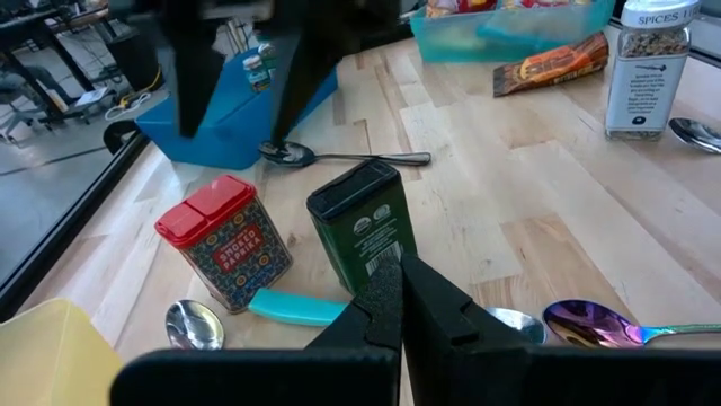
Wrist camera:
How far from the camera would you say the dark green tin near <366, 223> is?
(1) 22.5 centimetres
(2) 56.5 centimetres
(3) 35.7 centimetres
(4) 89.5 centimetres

1

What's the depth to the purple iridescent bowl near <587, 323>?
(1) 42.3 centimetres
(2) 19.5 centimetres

2

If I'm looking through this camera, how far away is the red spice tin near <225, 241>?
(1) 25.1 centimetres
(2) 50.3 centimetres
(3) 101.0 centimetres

1

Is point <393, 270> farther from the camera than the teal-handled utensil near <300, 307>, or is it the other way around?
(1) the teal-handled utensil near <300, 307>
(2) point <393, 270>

1

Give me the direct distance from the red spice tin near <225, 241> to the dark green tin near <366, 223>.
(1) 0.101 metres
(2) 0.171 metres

1

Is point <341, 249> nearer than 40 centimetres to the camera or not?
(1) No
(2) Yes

2

